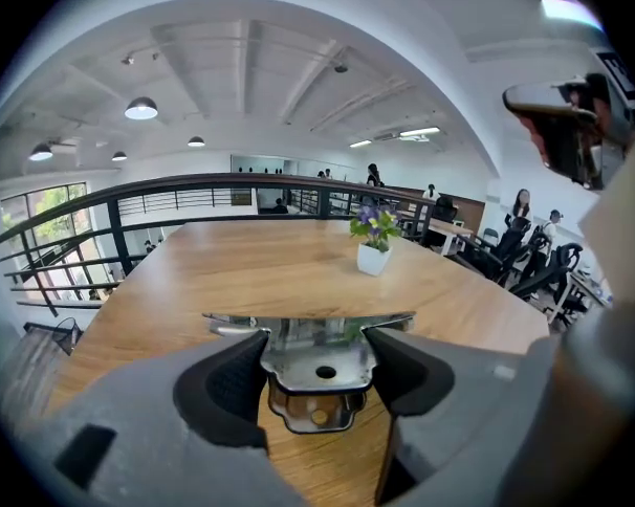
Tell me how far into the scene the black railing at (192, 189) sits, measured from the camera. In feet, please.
2.2 feet

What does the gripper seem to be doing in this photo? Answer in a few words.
Holding a shiny metal piece

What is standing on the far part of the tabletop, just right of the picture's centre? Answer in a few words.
A small potted plant with purple flowers

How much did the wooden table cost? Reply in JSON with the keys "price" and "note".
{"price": null, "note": "The photo doesn't show what the table cost."}

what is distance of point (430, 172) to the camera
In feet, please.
14.2 feet

